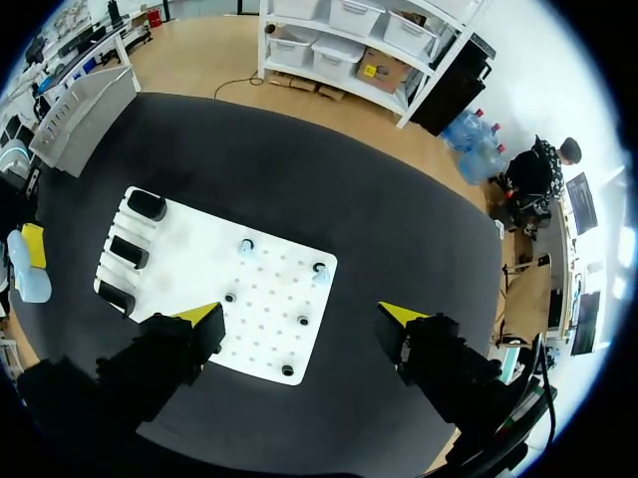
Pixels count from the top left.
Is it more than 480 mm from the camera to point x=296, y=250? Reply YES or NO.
NO
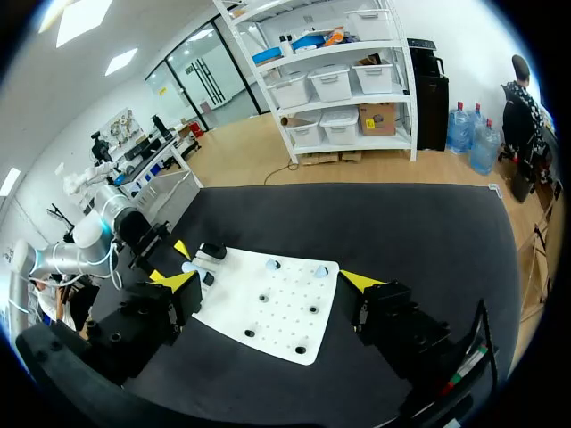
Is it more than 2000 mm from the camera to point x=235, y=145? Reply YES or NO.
YES
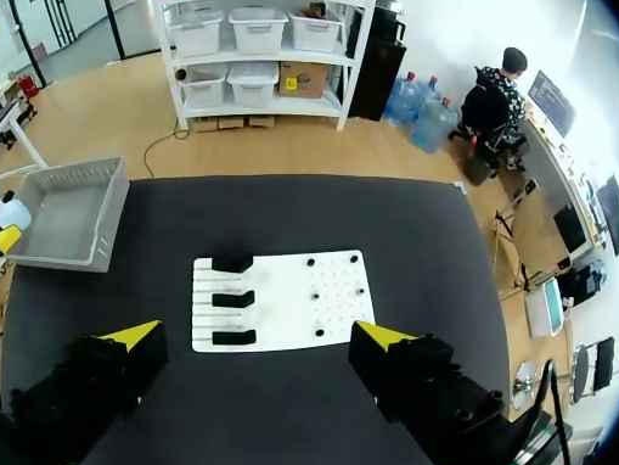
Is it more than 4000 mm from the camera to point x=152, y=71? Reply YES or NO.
NO
